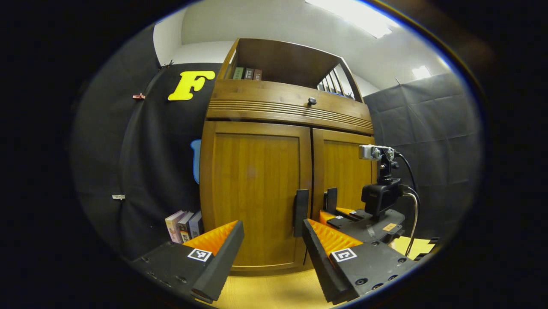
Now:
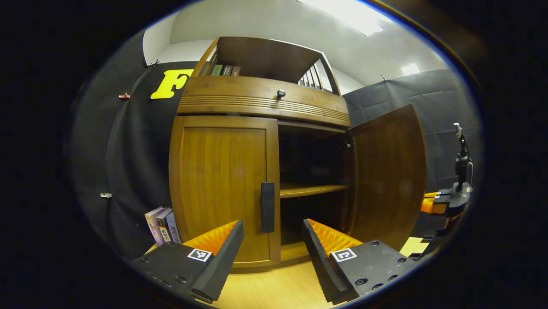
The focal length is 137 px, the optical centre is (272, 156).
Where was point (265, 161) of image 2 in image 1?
[298, 169]
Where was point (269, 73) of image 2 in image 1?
[290, 77]
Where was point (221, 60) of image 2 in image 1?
[242, 63]
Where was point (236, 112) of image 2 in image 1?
[269, 119]
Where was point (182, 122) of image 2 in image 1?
[213, 127]
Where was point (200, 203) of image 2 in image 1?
[232, 210]
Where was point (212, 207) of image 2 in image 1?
[244, 214]
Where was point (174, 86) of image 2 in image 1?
[193, 88]
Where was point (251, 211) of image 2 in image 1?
[282, 217]
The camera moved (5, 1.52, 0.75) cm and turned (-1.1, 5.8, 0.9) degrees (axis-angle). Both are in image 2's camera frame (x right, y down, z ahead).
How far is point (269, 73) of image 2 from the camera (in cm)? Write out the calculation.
In image 1: (290, 77)
Lens distortion: too large to triangulate
Depth ~ 77.1 cm
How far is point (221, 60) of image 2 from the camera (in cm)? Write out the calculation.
In image 1: (242, 63)
Lens distortion: too large to triangulate
Depth ~ 59.1 cm
